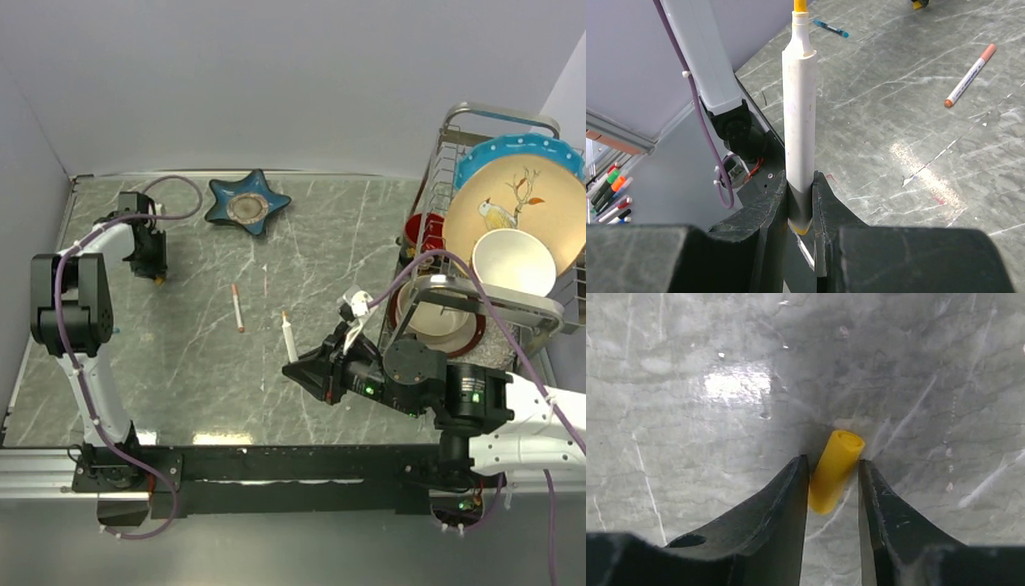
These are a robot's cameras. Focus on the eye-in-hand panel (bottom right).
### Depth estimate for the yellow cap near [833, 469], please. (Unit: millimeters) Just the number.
146

